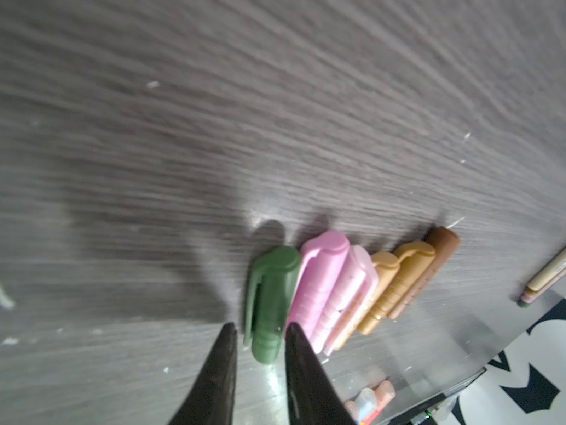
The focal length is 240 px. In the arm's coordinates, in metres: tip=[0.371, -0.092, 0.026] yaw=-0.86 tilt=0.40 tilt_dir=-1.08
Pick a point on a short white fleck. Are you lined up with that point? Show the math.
Short white fleck: pixel (0, 294)
Where the gripper would land: (254, 332)
Offset right in the image ~ -0.065 m
Offset up in the image ~ 0.044 m
Image right, in the arm's axes = (cos(yaw), sin(yaw)) = (cos(-0.86), sin(-0.86)) = (0.652, -0.758)
Image up, in the arm's axes = (-sin(yaw), cos(yaw)) = (0.758, 0.652)
Move = offset right * image right + offset up * image up = -0.065 * (0.652, -0.758) + 0.044 * (0.758, 0.652) = (-0.009, 0.078) m
New position = tip + move = (0.371, -0.092) + (-0.009, 0.078) = (0.362, -0.014) m
Distance to move = sqrt((-0.009)**2 + 0.078**2) = 0.079 m
Lined up (within 0.02 m)? 0.079 >= 0.02, so no
